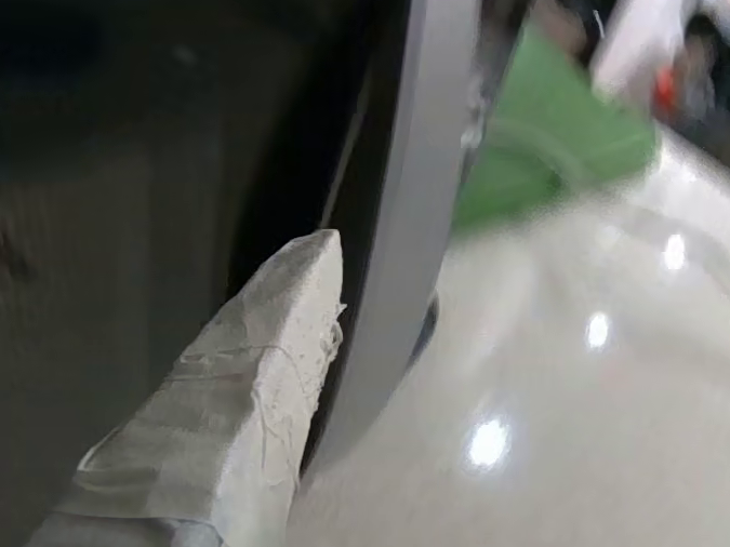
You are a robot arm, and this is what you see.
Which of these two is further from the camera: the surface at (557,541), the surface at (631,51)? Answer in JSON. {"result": "surface at (631,51)"}
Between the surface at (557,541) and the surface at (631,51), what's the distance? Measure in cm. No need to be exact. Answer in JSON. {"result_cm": 138}
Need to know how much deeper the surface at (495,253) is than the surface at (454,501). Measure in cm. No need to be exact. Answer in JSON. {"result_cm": 15}
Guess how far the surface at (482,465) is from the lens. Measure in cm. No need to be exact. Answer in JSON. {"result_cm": 39}
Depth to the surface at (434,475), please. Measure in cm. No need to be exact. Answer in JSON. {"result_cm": 38}
